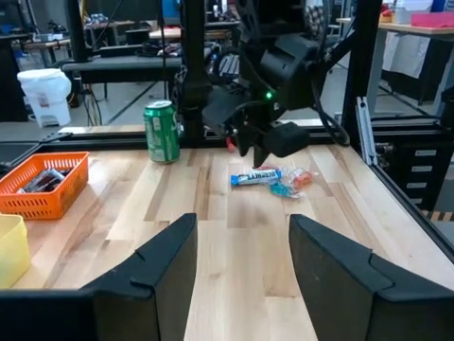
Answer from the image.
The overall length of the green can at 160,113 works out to 12.6 centimetres.
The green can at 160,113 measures 6.1 centimetres across.
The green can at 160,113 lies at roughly 60.0 centimetres from the camera.
